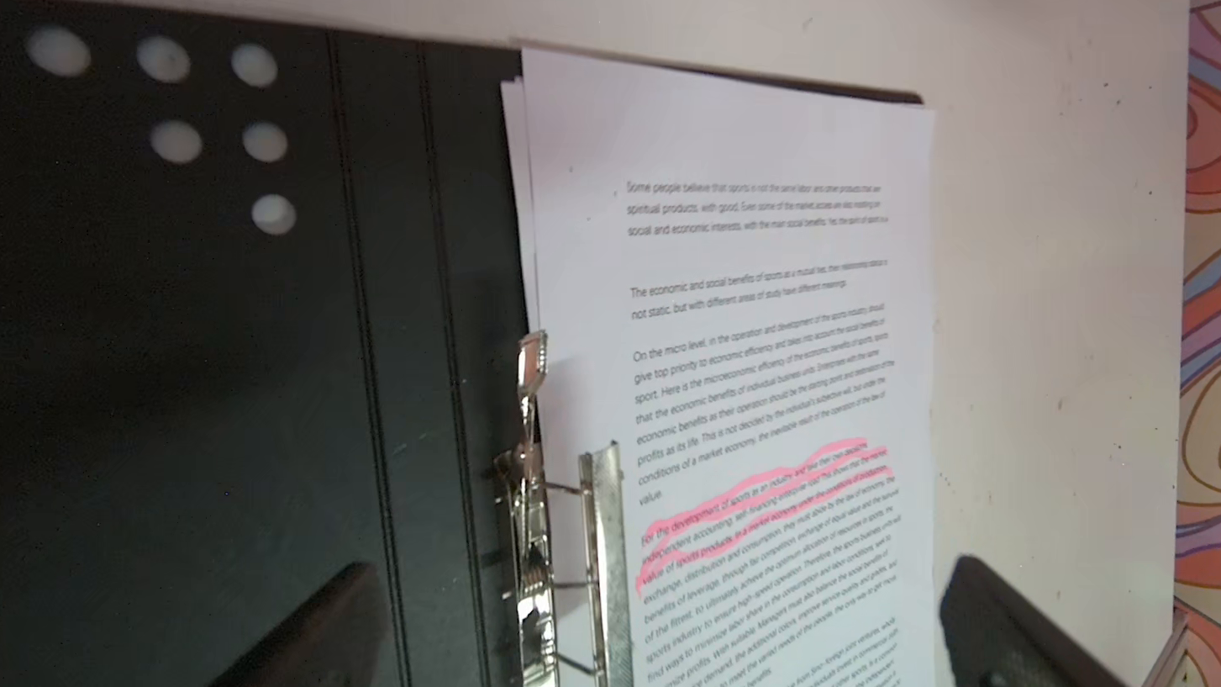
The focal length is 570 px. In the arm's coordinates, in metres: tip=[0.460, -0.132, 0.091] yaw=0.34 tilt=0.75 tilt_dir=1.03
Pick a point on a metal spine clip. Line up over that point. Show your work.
Metal spine clip: pixel (531, 550)
Where the gripper would land: (482, 471)
Offset right in the image ≈ 0.015 m
Offset up in the image ≈ -0.024 m
Image right, in the arm's axes = (cos(yaw), sin(yaw)) = (cos(0.34), sin(0.34)) = (0.943, 0.333)
Image up, in the arm's axes = (-sin(yaw), cos(yaw)) = (-0.333, 0.943)
Move = offset right * image right + offset up * image up = 0.015 * (0.943, 0.333) + (-0.024) * (-0.333, 0.943) = (0.022, -0.018) m
Target = tip + move = (0.460, -0.132) + (0.022, -0.018) = (0.482, -0.150) m
Length of the move = sqrt(0.022^2 + (-0.018)^2) = 0.028 m
Lined up before moving (within 0.02 m)? 0.028 >= 0.02, so no
